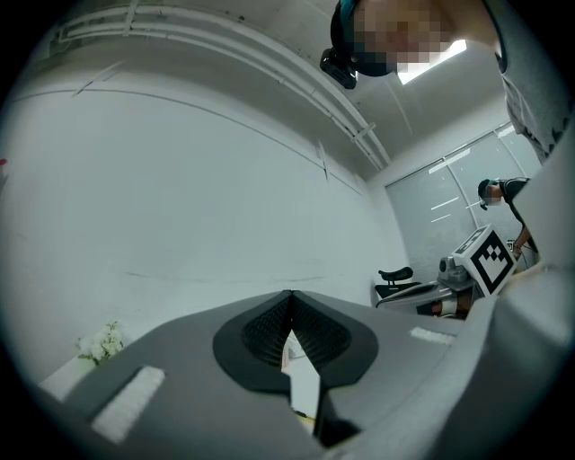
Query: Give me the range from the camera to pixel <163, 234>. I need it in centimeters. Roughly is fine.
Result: roughly 42 centimeters
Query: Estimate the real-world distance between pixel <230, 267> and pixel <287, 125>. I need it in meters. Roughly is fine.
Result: roughly 1.46 meters
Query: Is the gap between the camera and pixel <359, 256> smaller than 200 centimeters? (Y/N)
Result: Y
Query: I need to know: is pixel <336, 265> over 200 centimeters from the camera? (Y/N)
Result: N
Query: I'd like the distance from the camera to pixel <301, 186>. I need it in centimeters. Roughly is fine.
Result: roughly 99 centimeters
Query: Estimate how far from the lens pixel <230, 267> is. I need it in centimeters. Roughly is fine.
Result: roughly 54 centimeters
